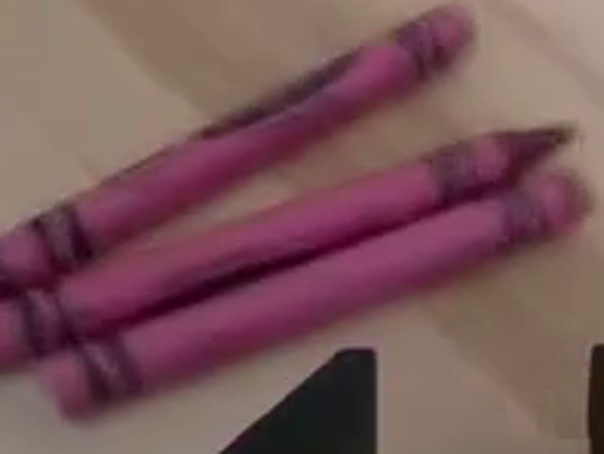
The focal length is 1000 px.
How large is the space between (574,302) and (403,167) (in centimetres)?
3.3

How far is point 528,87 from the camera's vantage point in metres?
0.161

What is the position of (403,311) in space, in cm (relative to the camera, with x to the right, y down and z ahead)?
(1.5, 1.2, 14.5)

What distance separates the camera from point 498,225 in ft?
0.471

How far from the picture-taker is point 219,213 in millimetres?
149

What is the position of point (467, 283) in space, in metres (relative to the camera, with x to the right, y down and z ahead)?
(0.025, 0.008, 0.147)

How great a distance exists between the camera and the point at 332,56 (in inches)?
6.36

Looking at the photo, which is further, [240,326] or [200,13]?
[200,13]

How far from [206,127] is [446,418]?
56mm

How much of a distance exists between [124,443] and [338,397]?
55mm

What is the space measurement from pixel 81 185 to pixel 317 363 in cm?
4.4

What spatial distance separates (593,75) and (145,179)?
2.95 inches

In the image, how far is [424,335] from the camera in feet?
0.471

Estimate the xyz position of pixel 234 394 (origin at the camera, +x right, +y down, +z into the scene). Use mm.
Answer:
(-9, 23, 139)

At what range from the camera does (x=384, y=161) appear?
154 mm

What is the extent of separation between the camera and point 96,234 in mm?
143

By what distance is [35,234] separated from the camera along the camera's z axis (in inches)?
5.59

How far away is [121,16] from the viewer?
0.534ft
